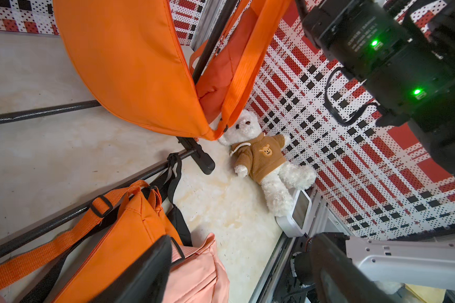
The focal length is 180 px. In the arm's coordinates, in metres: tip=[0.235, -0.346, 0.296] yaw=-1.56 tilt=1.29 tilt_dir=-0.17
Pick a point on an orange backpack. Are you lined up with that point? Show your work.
Orange backpack: at (129, 233)
Going straight down, the gripper lands at: (145, 298)
Error right in the picture ≈ -0.054 m
Error up in the picture ≈ 0.065 m
Picture right, in the arm's axes = (cos(yaw), sin(yaw)) = (cos(-1.56), sin(-1.56)) = (0.011, -1.000)
Picture up, in the arm's axes = (-sin(yaw), cos(yaw)) = (1.000, 0.011)
Move = error right · picture right + error up · picture up = -0.054 · (0.011, -1.000) + 0.065 · (1.000, 0.011) = (0.064, 0.055) m
Target = tip + move = (0.235, -0.346) + (0.064, 0.055) = (0.299, -0.291) m
Length of the move = √(0.064² + 0.055²) = 0.084 m
Lined up (within 0.02 m)? 0.084 ≥ 0.02, so no
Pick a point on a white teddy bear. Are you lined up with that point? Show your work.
White teddy bear: at (262, 158)
Going straight down, the gripper lands at: (145, 298)
Error right in the picture ≈ 0.191 m
Error up in the picture ≈ 0.286 m
Picture right, in the arm's axes = (cos(yaw), sin(yaw)) = (cos(-1.56), sin(-1.56)) = (0.011, -1.000)
Picture up, in the arm's axes = (-sin(yaw), cos(yaw)) = (1.000, 0.011)
Move = error right · picture right + error up · picture up = 0.191 · (0.011, -1.000) + 0.286 · (1.000, 0.011) = (0.288, -0.188) m
Target = tip + move = (0.235, -0.346) + (0.288, -0.188) = (0.523, -0.534) m
Length of the move = √(0.288² + (-0.188)²) = 0.344 m
Lined up (within 0.02 m)? 0.344 ≥ 0.02, so no
